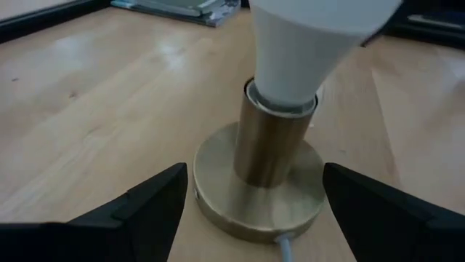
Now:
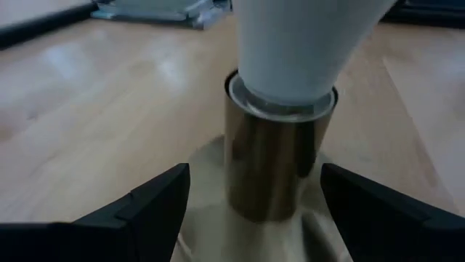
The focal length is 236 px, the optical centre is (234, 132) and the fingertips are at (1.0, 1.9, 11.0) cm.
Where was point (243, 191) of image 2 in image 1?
[247, 164]
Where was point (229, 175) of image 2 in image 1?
[237, 153]
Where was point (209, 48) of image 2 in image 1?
[221, 45]
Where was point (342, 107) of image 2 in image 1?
[329, 109]
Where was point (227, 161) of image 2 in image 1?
[237, 142]
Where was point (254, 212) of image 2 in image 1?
[252, 181]
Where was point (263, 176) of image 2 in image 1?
[262, 154]
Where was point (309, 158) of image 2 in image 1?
[295, 144]
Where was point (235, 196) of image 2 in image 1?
[239, 167]
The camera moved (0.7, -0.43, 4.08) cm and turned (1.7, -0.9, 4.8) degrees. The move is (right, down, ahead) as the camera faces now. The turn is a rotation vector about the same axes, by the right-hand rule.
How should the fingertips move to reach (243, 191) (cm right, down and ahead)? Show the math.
Same point in image 1: (247, 164)
Lens distortion: small
Corrected for the turn = (247, 164) rotated by (-1.7, 0.9, -4.8) degrees = (254, 170)
Parallax in y = 170 - 191 = -21 px
Pixels from centre = 170 - 132 = 38 px
Depth = (focal length * move down - pixels from centre * move ahead) / parallax = (236 * (-0.43) - 38 * 4.08) / (-21) = (-101.48 - 155.04) / (-21) = -256.52 / (-21) = 12.2 cm
Right of the camera = (x - centre x) * depth / focal length = (243 - 234) * 12.2 / 236 = 0.5 cm
Down from the camera = (y - centre y) * depth / focal length = (191 - 132) * 12.2 / 236 = 3.0 cm
From the fingertips = (right, down, depth) - fingertips = (0.5, 3.0, 12.2) - (1.0, 1.9, 11.0) = (-0.5, 1.1, 1.2) cm
Between the fingers? maybe
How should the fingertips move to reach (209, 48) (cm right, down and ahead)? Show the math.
Same point in image 1: (221, 45)
Lens distortion: small
Corrected for the turn = (221, 45) rotated by (-1.7, 0.9, -4.8) degrees = (218, 54)
Parallax in x = 218 - 209 = 9 px, too small to triangulate
Estimated depth ~ 31.6 cm
Right of the camera = (x - centre x) * depth / focal length = (209 - 234) * 31.6 / 236 = -3.3 cm
Down from the camera = (y - centre y) * depth / focal length = (48 - 132) * 31.6 / 236 = -11.2 cm
From the fingertips = (right, down, depth) - fingertips = (-3.3, -11.2, 31.6) - (1.0, 1.9, 11.0) = (-4.3, -13.1, 20.6) cm
Between the fingers? no
